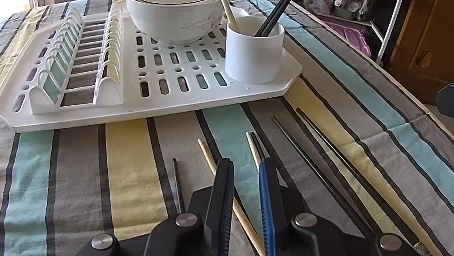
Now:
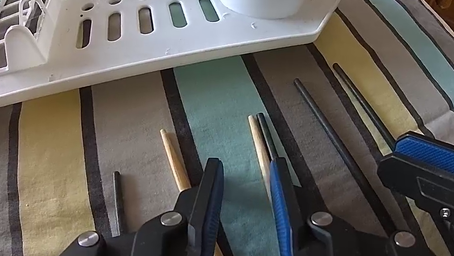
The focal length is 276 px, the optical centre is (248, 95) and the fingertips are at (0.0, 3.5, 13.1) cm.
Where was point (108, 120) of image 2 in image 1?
[166, 134]
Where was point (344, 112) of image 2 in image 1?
[303, 134]
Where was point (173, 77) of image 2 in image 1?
[202, 114]
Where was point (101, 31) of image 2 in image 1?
[156, 89]
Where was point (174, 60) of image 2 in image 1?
[202, 105]
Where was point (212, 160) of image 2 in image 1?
[225, 161]
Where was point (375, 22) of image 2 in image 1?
[329, 81]
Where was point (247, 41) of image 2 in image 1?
[243, 95]
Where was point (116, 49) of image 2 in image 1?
[167, 99]
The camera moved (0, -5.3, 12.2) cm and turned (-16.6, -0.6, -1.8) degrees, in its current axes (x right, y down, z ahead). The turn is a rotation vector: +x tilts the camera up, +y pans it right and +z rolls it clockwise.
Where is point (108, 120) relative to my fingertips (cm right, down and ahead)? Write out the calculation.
In image 1: (166, 134)
Lens distortion: large, but it has little effect on this depth
Corrected for the turn = (166, 134) rotated by (16.6, 0.6, 1.8) degrees = (169, 51)
Parallax in y = 51 − 120 = -69 px
Pixels from centre = 51 − 95 = -44 px
Depth = (focal length × move down − pixels from centre × move ahead) / parallax = (276 × (-5.3) − (-44) × 12.2) / (-69) = (-1462.8 − (-536.8)) / (-69) = -926 / (-69) = 13.4 cm
Right of the camera ≈ -7.5 cm
Down from the camera ≈ 1.3 cm
Offset = (right, down, depth) − fingertips = (-7.5, 1.3, 13.4) − (0.0, 3.5, 13.1) = (-7.5, -2.2, 0.3) cm
Would the fingertips close on that exact spot? no
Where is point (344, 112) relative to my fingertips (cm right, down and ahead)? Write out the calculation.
In image 1: (303, 134)
Lens distortion: small
Corrected for the turn = (303, 134) rotated by (16.6, 0.6, 1.8) degrees = (306, 55)
Parallax in y = 55 − 112 = -57 px
Pixels from centre = 55 − 95 = -40 px
Depth = (focal length × move down − pixels from centre × move ahead) / parallax = (276 × (-5.3) − (-40) × 12.2) / (-57) = (-1462.8 − (-488)) / (-57) = -974.8 / (-57) = 17.1 cm
Right of the camera ≈ 6.2 cm
Down from the camera ≈ 1.1 cm
Offset = (right, down, depth) − fingertips = (6.2, 1.1, 17.1) − (0.0, 3.5, 13.1) = (6.2, -2.4, 4.0) cm
Would the fingertips close on that exact spot? no
